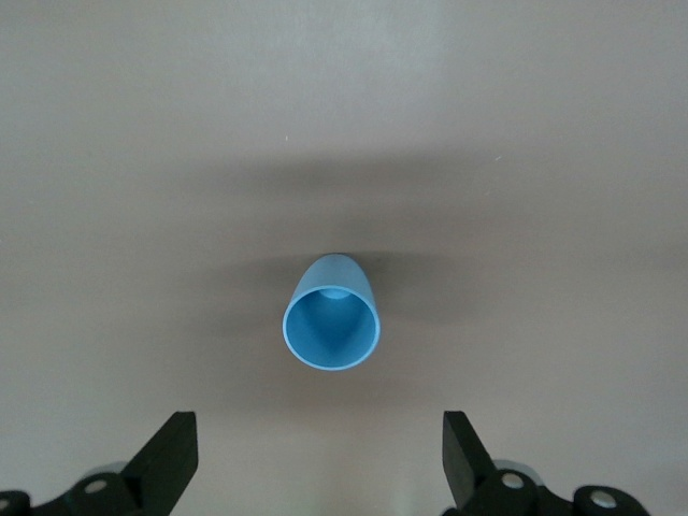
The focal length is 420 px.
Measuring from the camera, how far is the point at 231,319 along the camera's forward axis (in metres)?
0.449

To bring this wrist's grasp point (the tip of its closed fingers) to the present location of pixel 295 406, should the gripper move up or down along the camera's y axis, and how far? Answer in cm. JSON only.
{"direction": "down", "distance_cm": 11.0}

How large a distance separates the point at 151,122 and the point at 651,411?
0.635m

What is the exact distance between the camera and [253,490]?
1.811 ft

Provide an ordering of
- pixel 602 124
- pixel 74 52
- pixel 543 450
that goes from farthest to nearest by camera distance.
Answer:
pixel 543 450, pixel 602 124, pixel 74 52

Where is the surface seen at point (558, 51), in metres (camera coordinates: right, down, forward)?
(0.177, -0.178, 0.346)

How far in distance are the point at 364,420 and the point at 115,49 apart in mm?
457

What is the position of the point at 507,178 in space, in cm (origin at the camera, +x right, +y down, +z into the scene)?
(15.0, -7.8, 38.9)

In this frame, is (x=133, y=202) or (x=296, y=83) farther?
(x=133, y=202)

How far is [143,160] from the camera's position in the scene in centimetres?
38.2

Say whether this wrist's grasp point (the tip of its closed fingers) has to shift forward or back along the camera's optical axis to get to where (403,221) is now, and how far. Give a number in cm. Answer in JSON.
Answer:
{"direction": "forward", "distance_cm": 24.2}

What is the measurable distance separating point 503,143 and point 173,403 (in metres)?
0.461

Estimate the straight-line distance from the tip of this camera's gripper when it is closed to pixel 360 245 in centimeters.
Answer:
26.5

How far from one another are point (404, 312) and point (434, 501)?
29.8 centimetres

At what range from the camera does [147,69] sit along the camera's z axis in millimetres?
352

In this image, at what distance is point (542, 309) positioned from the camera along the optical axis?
44.4cm

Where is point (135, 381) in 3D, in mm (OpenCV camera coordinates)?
(-246, 138, 481)

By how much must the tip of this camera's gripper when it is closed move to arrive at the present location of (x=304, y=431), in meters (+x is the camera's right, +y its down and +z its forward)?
(-0.042, 0.146, 0.347)

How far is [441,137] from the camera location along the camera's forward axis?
37.4 cm

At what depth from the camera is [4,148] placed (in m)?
0.378

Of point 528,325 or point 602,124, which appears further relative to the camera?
point 528,325

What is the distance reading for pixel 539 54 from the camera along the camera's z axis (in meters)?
0.347

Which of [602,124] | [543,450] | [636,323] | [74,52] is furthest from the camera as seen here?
[543,450]

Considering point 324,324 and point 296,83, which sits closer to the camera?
point 296,83

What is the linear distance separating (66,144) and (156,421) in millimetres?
329

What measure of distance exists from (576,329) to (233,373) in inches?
15.20

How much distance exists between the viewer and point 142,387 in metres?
0.485
